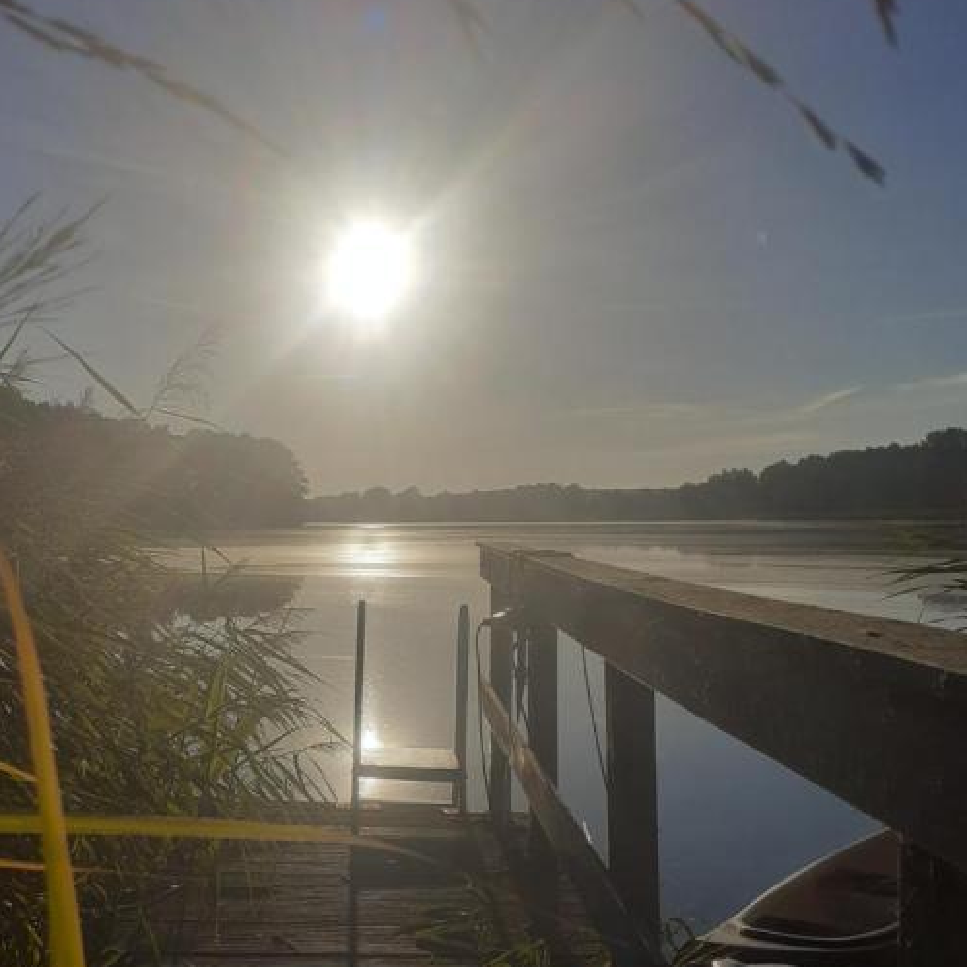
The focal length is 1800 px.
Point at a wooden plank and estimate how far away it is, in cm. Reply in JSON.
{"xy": [632, 799], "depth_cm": 374.5}
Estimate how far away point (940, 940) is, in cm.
212.2
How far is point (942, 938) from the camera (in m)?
2.120
